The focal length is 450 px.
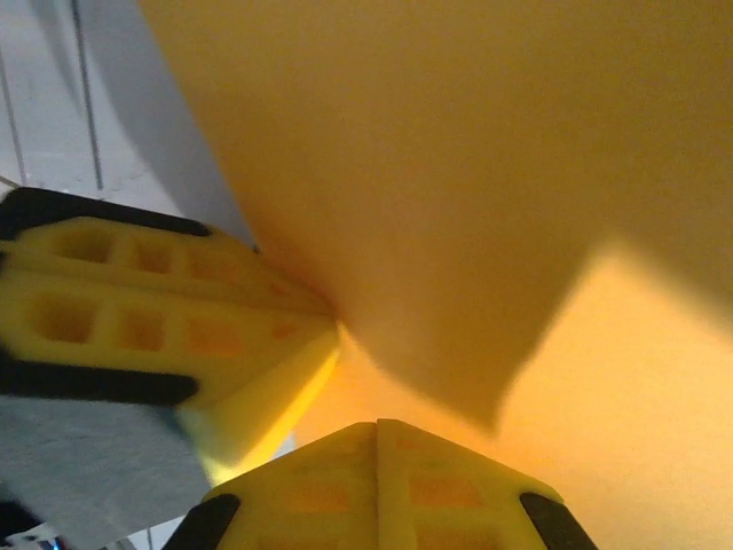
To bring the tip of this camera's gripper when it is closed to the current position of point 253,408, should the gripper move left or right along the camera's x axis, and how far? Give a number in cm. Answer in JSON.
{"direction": "left", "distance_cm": 2.2}

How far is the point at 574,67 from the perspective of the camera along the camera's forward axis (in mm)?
62

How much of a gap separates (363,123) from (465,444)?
0.07m

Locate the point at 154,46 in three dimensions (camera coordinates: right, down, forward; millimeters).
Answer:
(-61, -67, 129)

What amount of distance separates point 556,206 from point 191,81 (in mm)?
101

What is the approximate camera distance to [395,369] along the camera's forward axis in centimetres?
9.7

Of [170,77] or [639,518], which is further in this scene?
[170,77]

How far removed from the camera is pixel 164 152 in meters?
0.14

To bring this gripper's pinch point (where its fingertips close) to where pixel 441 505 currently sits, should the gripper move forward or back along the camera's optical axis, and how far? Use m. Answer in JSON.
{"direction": "back", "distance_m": 0.031}

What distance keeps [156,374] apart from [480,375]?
56 mm

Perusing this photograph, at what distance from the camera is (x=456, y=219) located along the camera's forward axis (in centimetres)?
7.9

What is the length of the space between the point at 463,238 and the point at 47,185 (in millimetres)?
223

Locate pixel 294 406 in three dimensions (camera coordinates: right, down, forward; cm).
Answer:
(-1.5, 2.7, 9.5)

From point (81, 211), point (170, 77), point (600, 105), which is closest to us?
point (600, 105)

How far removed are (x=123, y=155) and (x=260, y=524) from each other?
0.14 m

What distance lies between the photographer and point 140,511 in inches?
3.44

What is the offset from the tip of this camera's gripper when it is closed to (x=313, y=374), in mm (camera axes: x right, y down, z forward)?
(-13, -14, 5)

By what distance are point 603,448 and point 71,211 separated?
109mm

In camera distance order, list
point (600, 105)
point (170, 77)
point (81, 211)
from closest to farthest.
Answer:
point (600, 105), point (81, 211), point (170, 77)

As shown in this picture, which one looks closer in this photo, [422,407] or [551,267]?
[551,267]

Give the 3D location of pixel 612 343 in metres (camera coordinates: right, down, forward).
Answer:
(0.037, 0.009, 0.067)

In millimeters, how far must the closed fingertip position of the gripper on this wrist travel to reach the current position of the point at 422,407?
12

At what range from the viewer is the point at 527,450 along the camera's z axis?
81 millimetres

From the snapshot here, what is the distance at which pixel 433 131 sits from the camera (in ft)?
0.26

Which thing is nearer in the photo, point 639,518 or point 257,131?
point 639,518

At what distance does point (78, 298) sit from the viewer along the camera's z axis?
76 mm

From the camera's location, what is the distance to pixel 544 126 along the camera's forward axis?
6.7cm
